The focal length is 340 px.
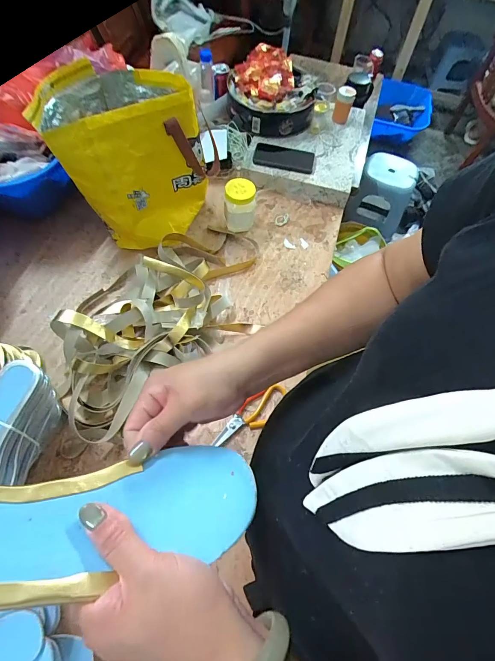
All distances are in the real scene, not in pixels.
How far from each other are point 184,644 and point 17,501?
128 mm

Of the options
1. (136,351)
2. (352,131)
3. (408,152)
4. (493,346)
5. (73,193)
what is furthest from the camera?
(408,152)

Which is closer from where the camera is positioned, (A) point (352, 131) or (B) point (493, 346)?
(B) point (493, 346)

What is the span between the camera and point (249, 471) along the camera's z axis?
0.29 meters

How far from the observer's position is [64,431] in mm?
608

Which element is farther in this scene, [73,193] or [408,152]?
[408,152]

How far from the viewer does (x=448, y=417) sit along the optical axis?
0.446 feet

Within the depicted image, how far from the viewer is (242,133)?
37.99 inches

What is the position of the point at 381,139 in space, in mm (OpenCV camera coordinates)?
(844, -1196, 2132)

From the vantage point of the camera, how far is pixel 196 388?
27.5 centimetres

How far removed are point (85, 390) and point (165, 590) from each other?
1.749 ft

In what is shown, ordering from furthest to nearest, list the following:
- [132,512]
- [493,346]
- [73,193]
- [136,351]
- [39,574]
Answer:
1. [73,193]
2. [136,351]
3. [132,512]
4. [39,574]
5. [493,346]

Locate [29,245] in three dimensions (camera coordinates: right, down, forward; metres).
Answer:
(-0.510, -0.199, 0.794)

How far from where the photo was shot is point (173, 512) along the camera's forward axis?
253mm

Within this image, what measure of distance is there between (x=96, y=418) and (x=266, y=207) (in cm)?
65.7

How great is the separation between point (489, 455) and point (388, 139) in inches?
99.60

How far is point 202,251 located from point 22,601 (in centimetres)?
71.2

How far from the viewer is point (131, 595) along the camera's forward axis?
7.53 inches

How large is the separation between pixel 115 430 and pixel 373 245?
4.239 ft

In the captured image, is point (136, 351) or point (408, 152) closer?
point (136, 351)

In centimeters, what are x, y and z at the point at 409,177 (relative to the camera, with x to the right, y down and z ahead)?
(79.6, -75.2, 167.0)

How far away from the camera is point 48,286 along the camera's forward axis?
2.472ft

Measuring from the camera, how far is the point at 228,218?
2.780 feet
